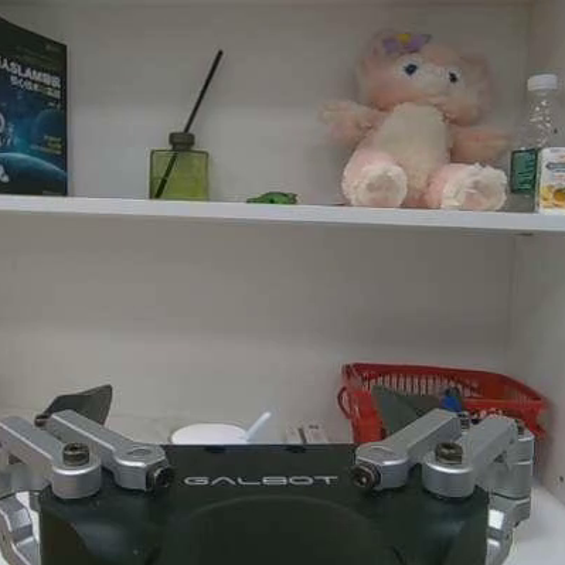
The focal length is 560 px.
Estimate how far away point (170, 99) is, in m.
0.89
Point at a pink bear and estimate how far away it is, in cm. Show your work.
Location: (421, 153)
Edges: (321, 117), (474, 122)
Span in the image = sqrt((474 - 321)**2 + (122 - 117)**2) = 153 px
Actual span ~ 21.6 cm
Depth = focal length * actual span / span in the image = 560 * 21.6 / 153 = 79.1 cm
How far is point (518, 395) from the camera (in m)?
0.78
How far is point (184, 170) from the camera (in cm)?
85.6
